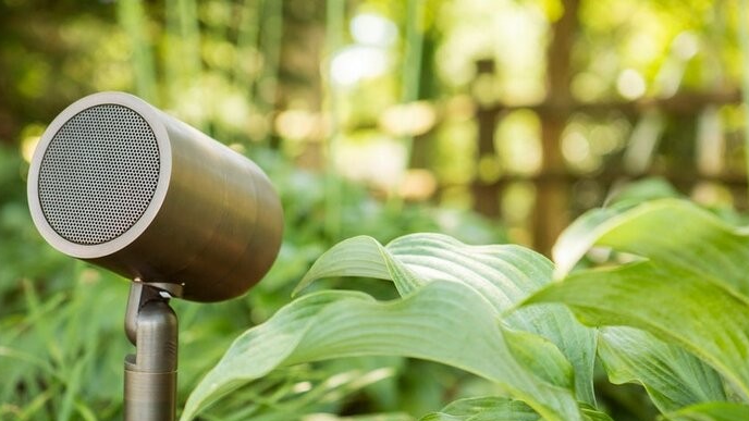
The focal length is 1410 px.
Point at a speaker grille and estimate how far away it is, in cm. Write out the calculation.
Pixel: (98, 174)
Edge pixels: (68, 239), (129, 108)
Apparent size = √((129 − 68)² + (239 − 108)²) = 145 px
Actual size ≈ 9.0 cm
Depth = focal length × actual size ÷ apparent size = 1410 × 9.0 ÷ 145 = 87.5 cm
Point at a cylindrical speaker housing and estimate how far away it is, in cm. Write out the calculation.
Pixel: (154, 199)
Edge pixels: (38, 147), (275, 254)
Apparent size = √((275 − 38)² + (254 − 147)²) = 260 px
Actual size ≈ 16.3 cm
Depth = focal length × actual size ÷ apparent size = 1410 × 16.3 ÷ 260 = 88.4 cm
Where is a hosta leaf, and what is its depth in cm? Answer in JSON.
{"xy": [409, 335], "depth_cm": 75.4}
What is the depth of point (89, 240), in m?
0.874
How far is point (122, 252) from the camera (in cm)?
86.6
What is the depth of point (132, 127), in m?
0.871
